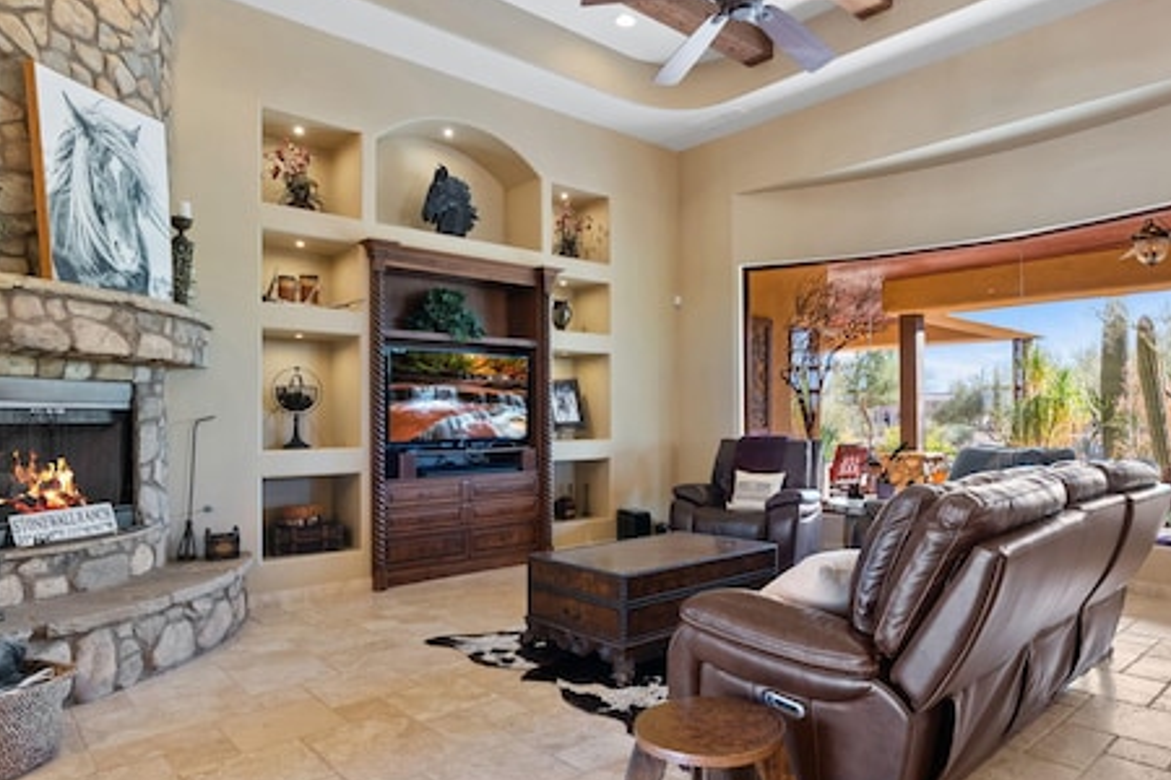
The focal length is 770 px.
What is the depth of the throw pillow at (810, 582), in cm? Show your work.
Endpoints: (760, 592), (850, 591)
True size ≈ 28.7 cm
Size in pixels = √((850 - 760)² + (592 - 591)²) = 90 px
Distance = focal length · true size / size in pixels = 770 · 28.7 / 90 = 245.5 cm
